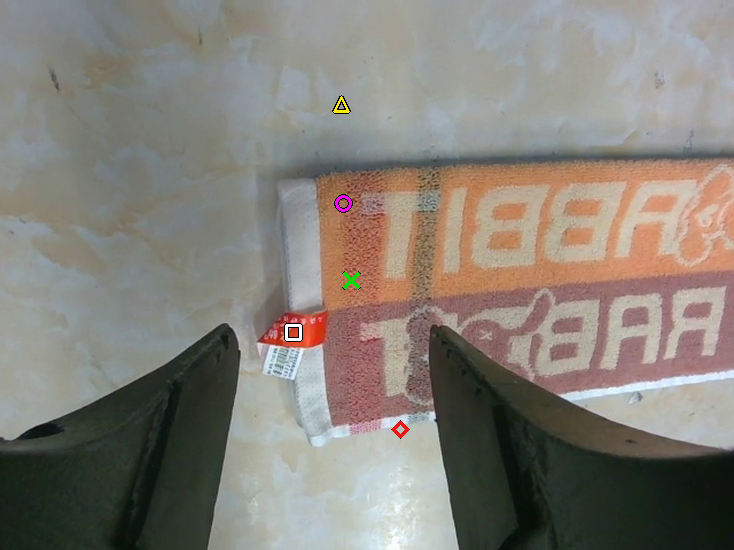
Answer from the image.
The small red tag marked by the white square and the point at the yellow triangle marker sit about 9.8cm from each other.
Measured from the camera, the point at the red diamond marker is 26.3cm away.
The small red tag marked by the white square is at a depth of 21.0cm.
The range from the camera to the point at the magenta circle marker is 20.5cm.
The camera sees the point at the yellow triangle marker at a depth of 20.6cm.
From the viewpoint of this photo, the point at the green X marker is 21.8cm away.
